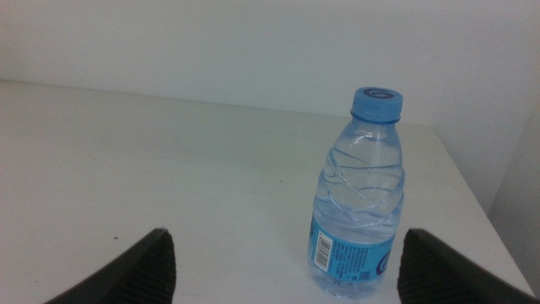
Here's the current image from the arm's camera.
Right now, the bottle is 0.151 m from the gripper tips.
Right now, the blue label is 0.173 m from the gripper tips.
